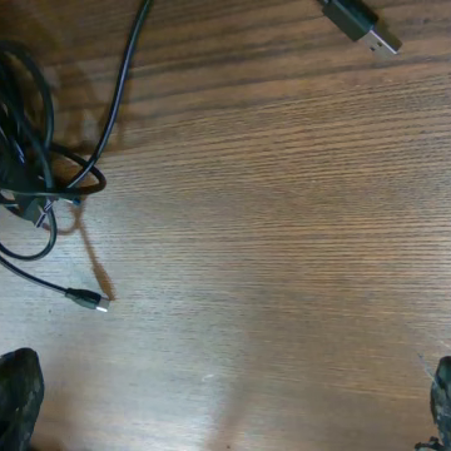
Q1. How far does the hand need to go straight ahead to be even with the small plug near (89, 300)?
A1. 15 cm.

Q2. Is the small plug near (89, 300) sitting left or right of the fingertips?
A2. Left.

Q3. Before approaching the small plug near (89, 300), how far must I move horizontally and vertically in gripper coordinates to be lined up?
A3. Left by 10 cm; down by 9 cm.

